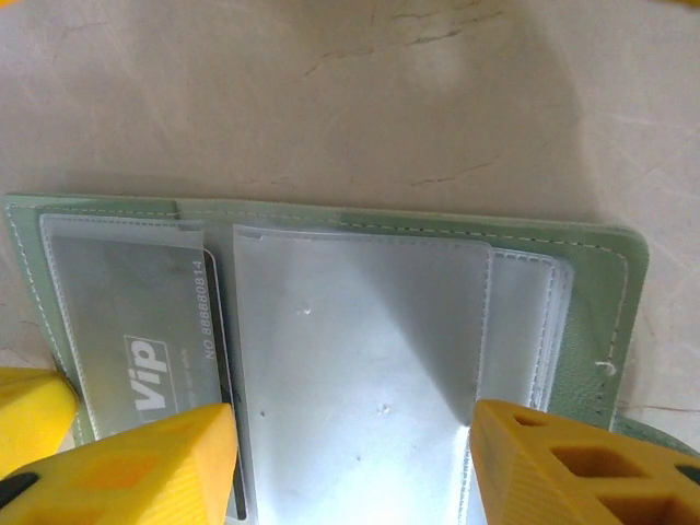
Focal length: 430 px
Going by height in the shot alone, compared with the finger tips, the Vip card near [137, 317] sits higher.
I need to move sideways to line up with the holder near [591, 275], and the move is 4.3 cm right.
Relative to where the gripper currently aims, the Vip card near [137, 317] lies 5.8 cm left and 0.8 cm up.
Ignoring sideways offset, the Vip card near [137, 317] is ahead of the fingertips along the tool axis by 3.0 cm.
